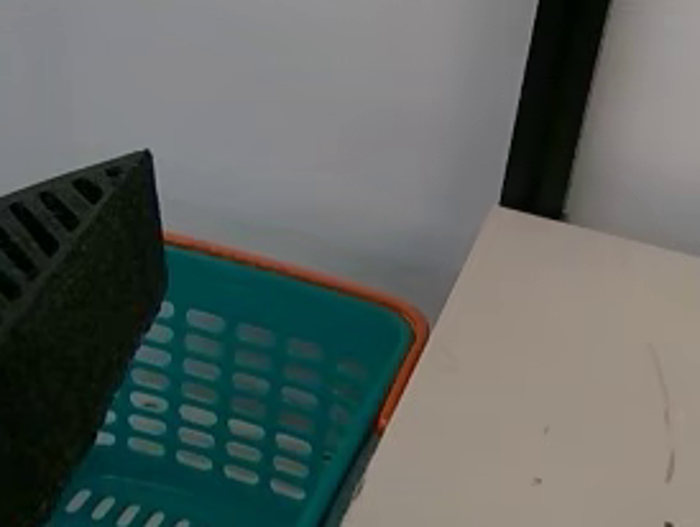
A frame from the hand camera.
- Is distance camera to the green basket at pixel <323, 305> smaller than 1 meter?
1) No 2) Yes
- 2
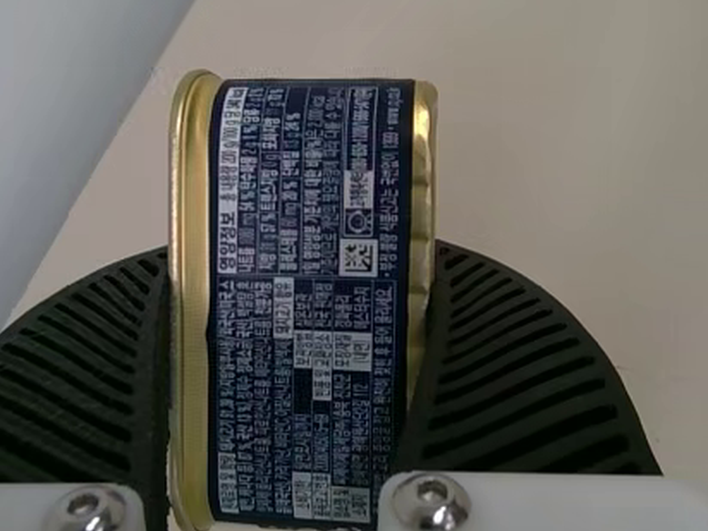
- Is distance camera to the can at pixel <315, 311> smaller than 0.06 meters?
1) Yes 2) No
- 2
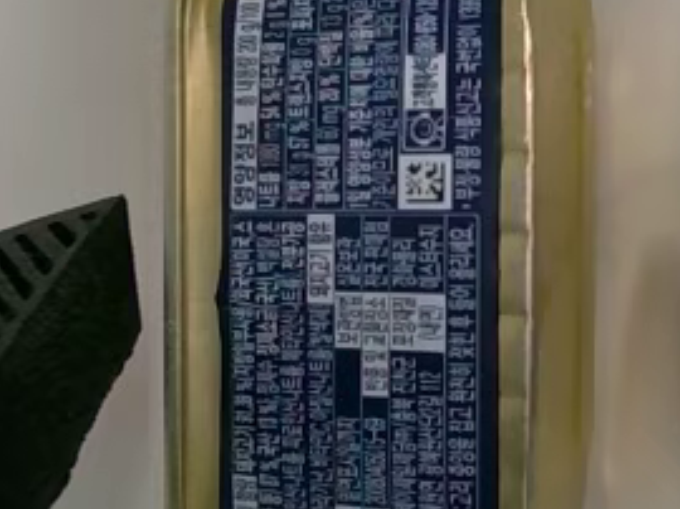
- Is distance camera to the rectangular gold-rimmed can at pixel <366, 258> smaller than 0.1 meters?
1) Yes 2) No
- 2
